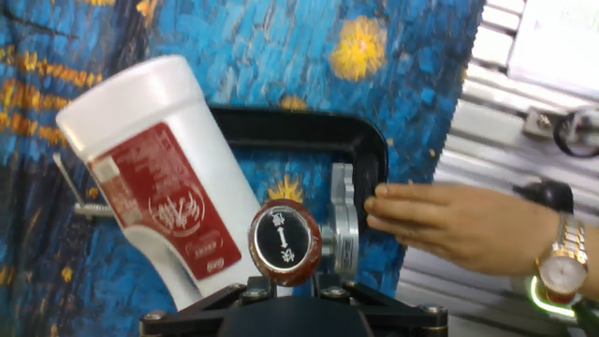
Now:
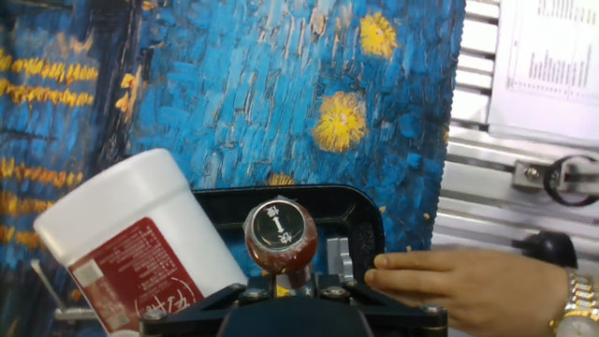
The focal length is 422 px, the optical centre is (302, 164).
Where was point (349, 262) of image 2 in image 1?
[351, 189]
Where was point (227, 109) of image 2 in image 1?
[247, 23]
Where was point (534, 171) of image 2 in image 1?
[547, 120]
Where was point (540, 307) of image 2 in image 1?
[527, 246]
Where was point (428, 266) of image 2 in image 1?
[426, 198]
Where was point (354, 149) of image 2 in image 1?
[369, 79]
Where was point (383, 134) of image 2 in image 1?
[400, 66]
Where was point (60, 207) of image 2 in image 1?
[80, 105]
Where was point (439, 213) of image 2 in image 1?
[445, 152]
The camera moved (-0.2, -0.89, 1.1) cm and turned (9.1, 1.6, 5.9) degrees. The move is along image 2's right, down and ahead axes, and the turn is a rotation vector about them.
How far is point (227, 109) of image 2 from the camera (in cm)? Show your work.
Same point in image 1: (247, 23)
Lens distortion: small
With the camera's turn undone = (247, 23) rotated by (-9.1, -1.6, -5.9) degrees = (227, 100)
Disparity in y = 100 - 109 = -9 px, too small to triangulate
Estimated depth ≈ 45.9 cm
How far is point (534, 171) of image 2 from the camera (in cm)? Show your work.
Same point in image 1: (547, 120)
Lens distortion: small
With the camera's turn undone = (547, 120) rotated by (-9.1, -1.6, -5.9) degrees = (527, 163)
Disparity in y = 163 - 171 = -8 px, too small to triangulate
Estimated depth ≈ 46.6 cm
